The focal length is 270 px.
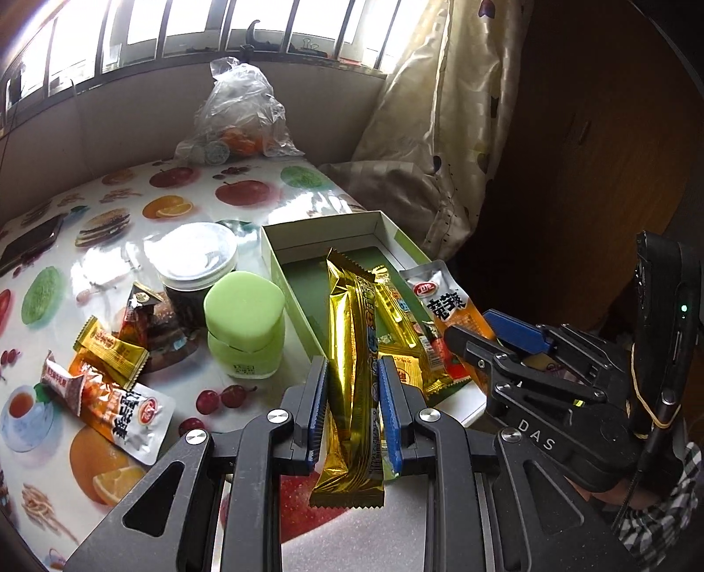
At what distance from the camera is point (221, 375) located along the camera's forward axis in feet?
0.596

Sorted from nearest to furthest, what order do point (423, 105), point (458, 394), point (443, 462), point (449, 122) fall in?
point (443, 462) → point (458, 394) → point (449, 122) → point (423, 105)

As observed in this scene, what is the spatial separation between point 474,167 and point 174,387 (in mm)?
690

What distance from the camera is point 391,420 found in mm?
80

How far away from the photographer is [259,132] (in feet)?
1.239

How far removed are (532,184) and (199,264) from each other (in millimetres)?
875

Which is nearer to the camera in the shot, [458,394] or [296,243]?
[458,394]

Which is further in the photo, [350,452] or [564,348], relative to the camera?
[564,348]

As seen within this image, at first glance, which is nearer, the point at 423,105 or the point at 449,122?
the point at 449,122

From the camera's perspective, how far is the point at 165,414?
0.461 feet

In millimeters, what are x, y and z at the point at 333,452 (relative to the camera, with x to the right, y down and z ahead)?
(-6, 60, 92)

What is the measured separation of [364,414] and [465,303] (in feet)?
0.437

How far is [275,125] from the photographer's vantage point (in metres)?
0.375

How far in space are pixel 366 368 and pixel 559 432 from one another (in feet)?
0.293

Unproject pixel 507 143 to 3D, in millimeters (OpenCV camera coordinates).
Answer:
(485, -468, 628)

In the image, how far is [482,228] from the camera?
811mm

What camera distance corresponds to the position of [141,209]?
0.285 meters

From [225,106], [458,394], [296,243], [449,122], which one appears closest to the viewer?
[458,394]

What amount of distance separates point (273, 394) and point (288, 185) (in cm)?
32.4

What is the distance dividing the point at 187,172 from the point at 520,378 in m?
0.518

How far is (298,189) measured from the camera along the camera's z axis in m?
0.388

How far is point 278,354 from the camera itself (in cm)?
17.8

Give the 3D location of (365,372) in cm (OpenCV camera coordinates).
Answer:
(0.7, 3.3, 11.3)
